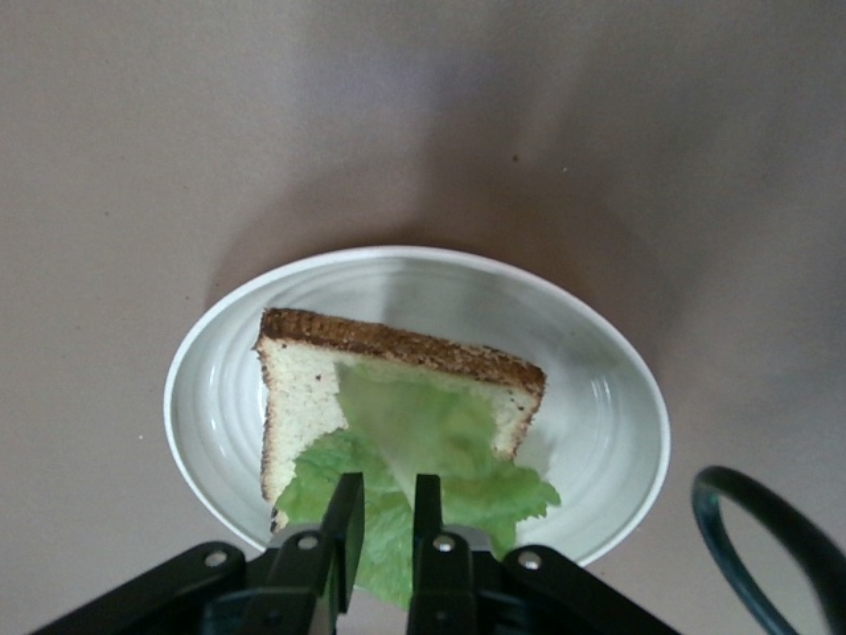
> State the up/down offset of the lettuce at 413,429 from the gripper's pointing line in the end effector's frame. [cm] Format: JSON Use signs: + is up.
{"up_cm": 1.9}
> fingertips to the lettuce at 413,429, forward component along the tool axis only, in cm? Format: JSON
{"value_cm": 2.0}
